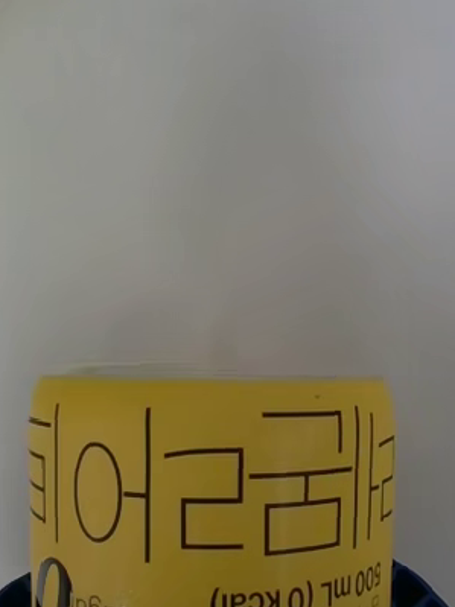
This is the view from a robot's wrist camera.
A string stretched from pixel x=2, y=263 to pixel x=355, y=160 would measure 9.5 centimetres.
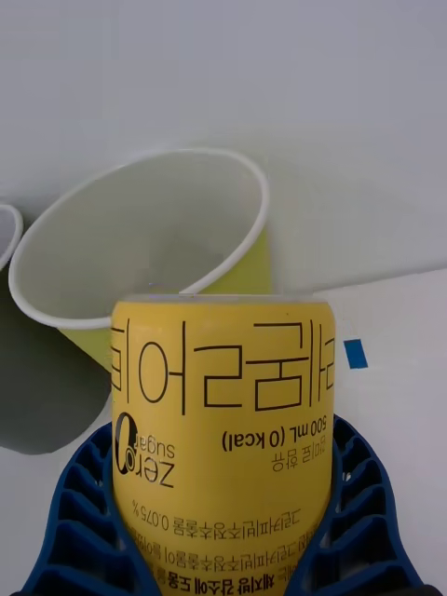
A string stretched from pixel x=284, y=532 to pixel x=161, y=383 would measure 4.5 centimetres.
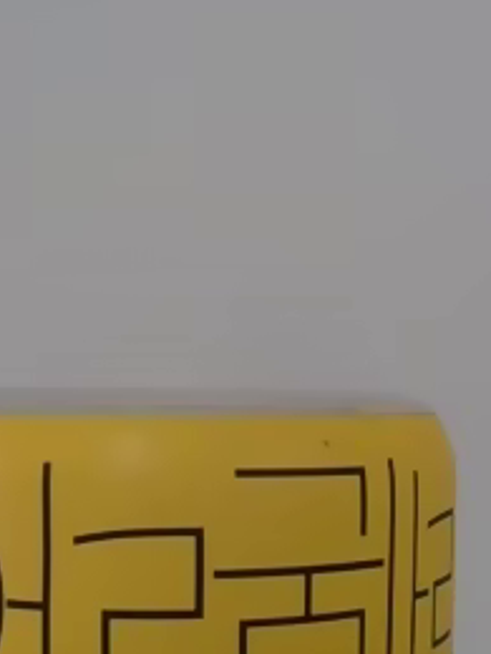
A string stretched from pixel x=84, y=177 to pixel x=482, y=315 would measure 10.2 centimetres.
